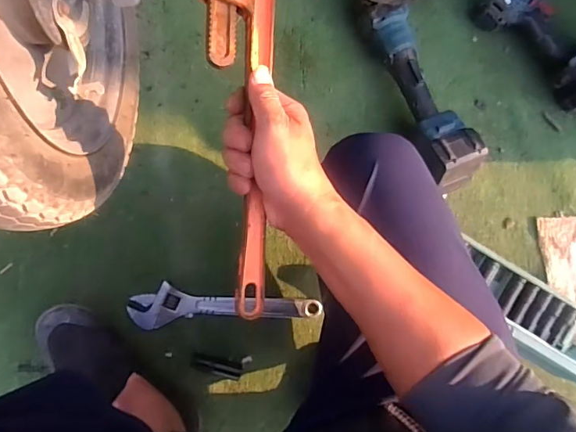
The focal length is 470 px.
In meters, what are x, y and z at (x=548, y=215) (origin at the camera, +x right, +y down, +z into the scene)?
(0.436, -0.004, 0.823)

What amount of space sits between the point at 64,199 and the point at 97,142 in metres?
0.112

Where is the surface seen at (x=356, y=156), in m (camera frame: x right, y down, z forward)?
(0.081, -0.072, 0.563)

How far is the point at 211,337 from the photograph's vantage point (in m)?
0.752

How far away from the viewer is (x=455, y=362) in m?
0.365

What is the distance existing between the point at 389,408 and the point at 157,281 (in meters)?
0.401

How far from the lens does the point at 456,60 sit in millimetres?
819

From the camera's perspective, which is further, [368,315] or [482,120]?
[482,120]

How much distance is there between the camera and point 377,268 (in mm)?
377

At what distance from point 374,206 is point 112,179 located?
0.930 feet

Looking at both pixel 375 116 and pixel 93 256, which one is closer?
pixel 93 256

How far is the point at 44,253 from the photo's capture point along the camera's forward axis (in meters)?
0.705

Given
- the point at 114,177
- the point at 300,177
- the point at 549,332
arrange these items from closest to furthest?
the point at 300,177 → the point at 114,177 → the point at 549,332

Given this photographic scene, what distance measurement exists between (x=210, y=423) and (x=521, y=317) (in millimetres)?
516

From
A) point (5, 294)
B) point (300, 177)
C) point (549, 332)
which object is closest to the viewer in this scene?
point (300, 177)

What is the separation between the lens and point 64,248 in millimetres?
711

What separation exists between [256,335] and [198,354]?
0.310ft

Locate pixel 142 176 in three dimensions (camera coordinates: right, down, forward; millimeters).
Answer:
(-228, -63, 725)

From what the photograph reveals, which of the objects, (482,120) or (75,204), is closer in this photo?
(75,204)

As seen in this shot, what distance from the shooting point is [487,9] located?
771mm

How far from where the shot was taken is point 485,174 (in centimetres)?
81.8

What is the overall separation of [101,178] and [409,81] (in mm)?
495

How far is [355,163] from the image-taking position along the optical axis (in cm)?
55.5
